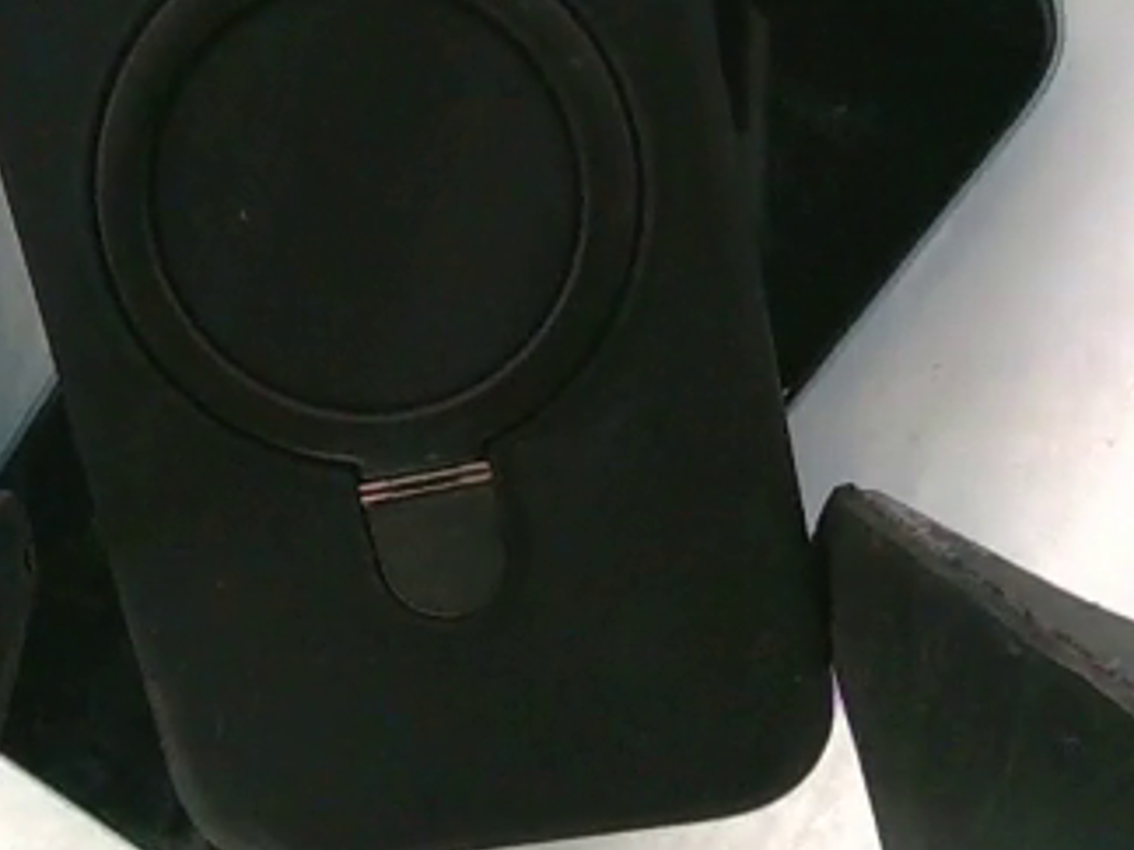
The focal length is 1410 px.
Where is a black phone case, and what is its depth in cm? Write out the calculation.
Pixel: (355, 103)
Opposite edges: (19, 223), (726, 82)
Size in pixels = sqrt((726 - 19)^2 + (223 - 82)^2) = 721 px
Physical size ≈ 7.5 cm
Distance from the camera = focal length * physical size / size in pixels = 1410 * 7.5 / 721 = 14.7 cm
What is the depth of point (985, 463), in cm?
16.5
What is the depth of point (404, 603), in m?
0.155
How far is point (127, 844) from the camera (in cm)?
19.3
